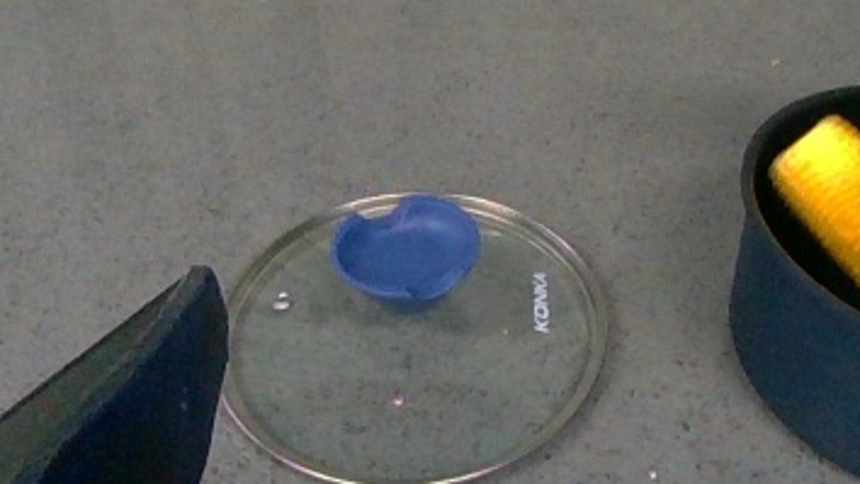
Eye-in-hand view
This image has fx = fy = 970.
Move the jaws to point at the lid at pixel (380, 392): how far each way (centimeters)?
Left by 6.3 cm; down by 22.7 cm.

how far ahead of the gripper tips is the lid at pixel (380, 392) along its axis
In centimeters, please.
20.3 cm.

